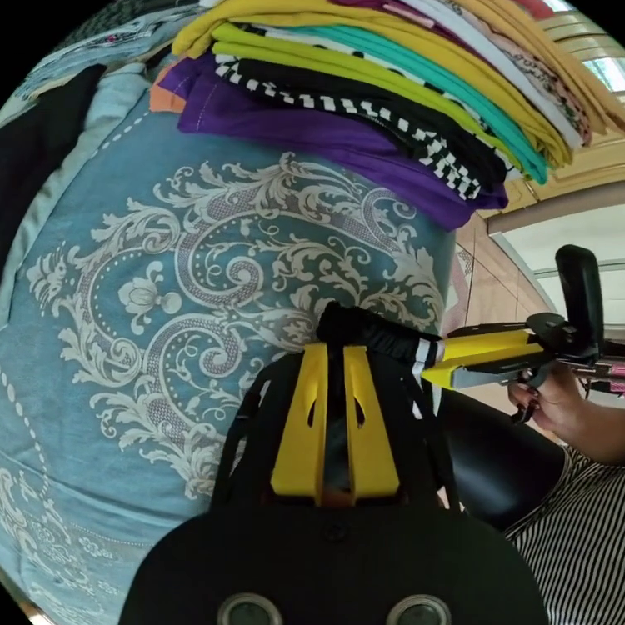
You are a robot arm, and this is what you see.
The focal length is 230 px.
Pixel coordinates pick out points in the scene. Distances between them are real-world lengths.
[INFO] distance between the point at (190, 179) and the point at (196, 447): 32.7 cm.
[INFO] the point at (190, 179) z distance from camera: 25.7 cm.
[INFO] depth separation the point at (230, 253) to the point at (350, 201): 5.4 cm.
[INFO] the point at (196, 447) camera range: 23.1 cm.
